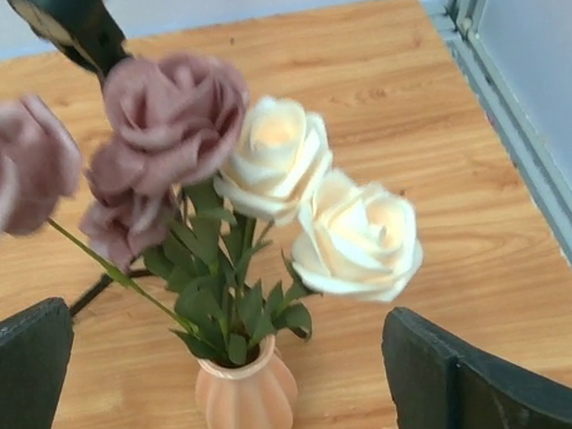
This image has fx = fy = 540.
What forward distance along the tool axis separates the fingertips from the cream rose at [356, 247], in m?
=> To be level with the cream rose at [356, 247], the gripper must still advance 0.034 metres.
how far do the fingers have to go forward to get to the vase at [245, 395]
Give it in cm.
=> Along the gripper's pointing direction, the vase at [245, 395] lies ahead of the fingertips by 3.0 centimetres.
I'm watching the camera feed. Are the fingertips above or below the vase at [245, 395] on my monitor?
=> In the picture, the fingertips are above the vase at [245, 395].
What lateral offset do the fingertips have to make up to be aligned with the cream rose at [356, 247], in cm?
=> Taken left-right from the claw, the cream rose at [356, 247] is located 4.3 centimetres to the right.
